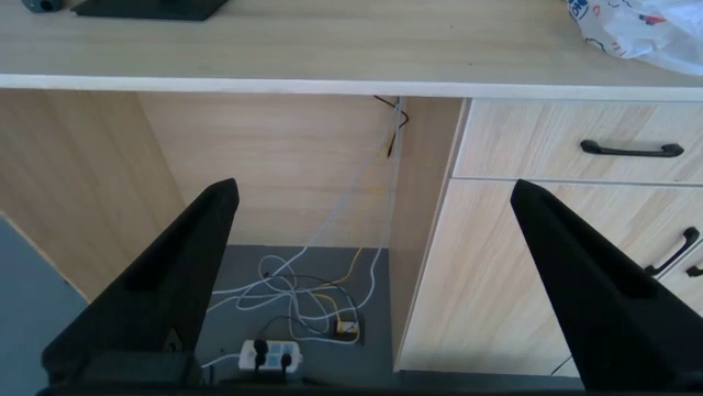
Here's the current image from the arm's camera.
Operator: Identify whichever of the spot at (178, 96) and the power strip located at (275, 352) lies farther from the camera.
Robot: the power strip located at (275, 352)
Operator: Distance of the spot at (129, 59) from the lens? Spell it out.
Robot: forty-five centimetres
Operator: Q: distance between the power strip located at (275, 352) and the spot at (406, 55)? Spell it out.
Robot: ninety-four centimetres
